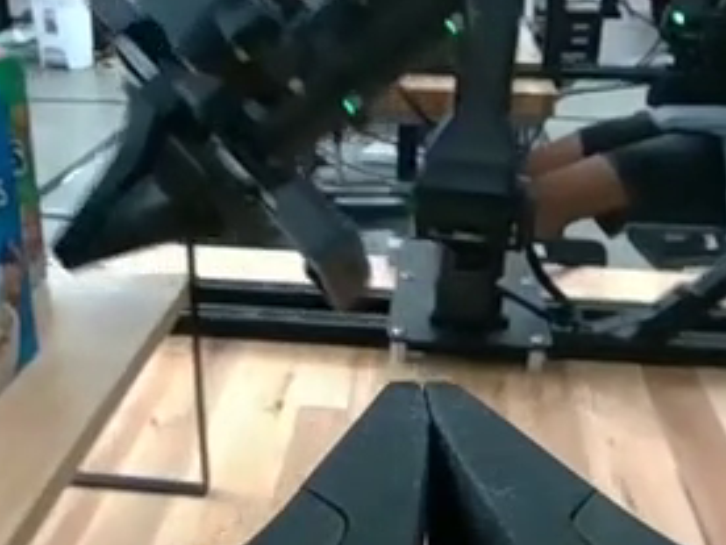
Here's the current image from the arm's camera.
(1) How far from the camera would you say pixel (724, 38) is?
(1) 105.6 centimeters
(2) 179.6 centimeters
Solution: (2)
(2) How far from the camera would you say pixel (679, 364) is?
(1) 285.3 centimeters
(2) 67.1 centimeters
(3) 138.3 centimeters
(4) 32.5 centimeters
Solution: (2)
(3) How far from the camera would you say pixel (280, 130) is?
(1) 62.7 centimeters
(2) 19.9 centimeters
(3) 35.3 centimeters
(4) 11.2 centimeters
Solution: (3)
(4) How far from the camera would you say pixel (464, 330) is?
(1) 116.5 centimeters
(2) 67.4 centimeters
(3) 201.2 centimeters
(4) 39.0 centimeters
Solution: (2)
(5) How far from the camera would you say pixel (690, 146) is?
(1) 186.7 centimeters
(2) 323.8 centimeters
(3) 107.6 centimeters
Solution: (1)
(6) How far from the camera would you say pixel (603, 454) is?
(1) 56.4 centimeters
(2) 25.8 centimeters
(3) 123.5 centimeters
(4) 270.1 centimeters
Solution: (1)
